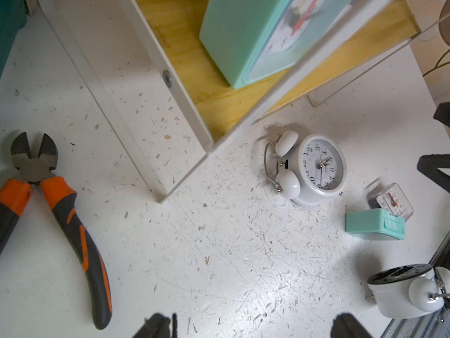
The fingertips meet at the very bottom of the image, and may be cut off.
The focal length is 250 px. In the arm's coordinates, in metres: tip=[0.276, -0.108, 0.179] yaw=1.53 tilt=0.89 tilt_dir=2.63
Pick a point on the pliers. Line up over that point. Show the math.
Pliers: at (9, 200)
Spot straight below the gripper: (166, 291)
Offset right in the image ~ -0.121 m
Offset up in the image ~ 0.064 m
Image right, in the arm's axes = (cos(yaw), sin(yaw)) = (cos(1.53), sin(1.53)) = (0.041, 0.999)
Image up, in the arm's axes = (-sin(yaw), cos(yaw)) = (-0.999, 0.041)
Move = offset right * image right + offset up * image up = -0.121 * (0.041, 0.999) + 0.064 * (-0.999, 0.041) = (-0.069, -0.118) m
Goal = tip + move = (0.276, -0.108) + (-0.069, -0.118) = (0.207, -0.226) m
Length of the move = sqrt((-0.069)**2 + (-0.118)**2) = 0.137 m
Already lined up (within 0.02 m)? 0.137 >= 0.02, so no
